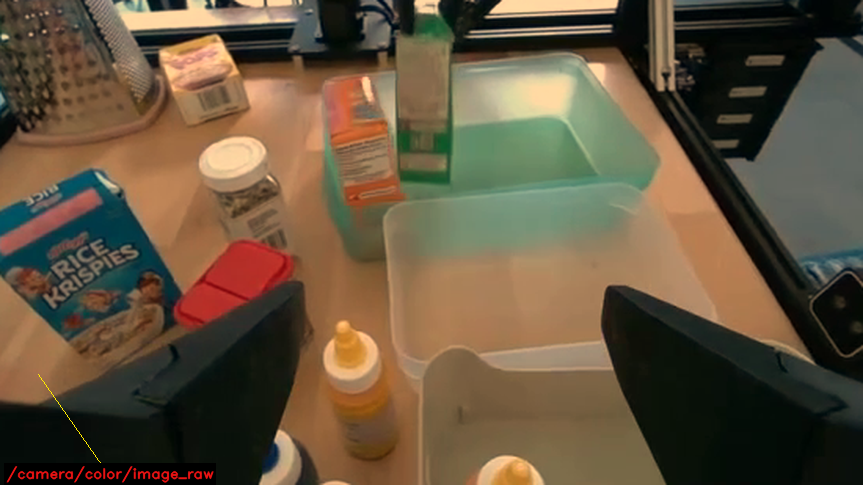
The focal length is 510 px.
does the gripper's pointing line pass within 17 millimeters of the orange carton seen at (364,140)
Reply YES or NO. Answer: NO
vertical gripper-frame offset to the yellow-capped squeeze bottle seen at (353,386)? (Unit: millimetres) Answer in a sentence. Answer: In the gripper's frame, the yellow-capped squeeze bottle seen at (353,386) sits relative to its pointing line, up or down, at 105 millimeters down.
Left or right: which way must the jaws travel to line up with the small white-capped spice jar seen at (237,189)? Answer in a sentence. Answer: Aligning the TCP with the small white-capped spice jar seen at (237,189) requires a shift to the left.
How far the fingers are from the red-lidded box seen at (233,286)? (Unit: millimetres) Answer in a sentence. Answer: Measured from the fingertips, the red-lidded box seen at (233,286) is 222 millimeters away.
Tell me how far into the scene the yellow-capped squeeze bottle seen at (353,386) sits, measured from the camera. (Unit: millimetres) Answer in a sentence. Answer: The camera's distance to the yellow-capped squeeze bottle seen at (353,386) comes out to 245 millimeters.
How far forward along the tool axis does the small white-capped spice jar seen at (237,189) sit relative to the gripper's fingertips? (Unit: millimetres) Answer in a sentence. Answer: The gripper's remaining advance to be level with the small white-capped spice jar seen at (237,189) is 230 millimeters.
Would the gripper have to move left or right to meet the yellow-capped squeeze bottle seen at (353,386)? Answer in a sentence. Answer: With the gripper as reference, the yellow-capped squeeze bottle seen at (353,386) sits to the left.
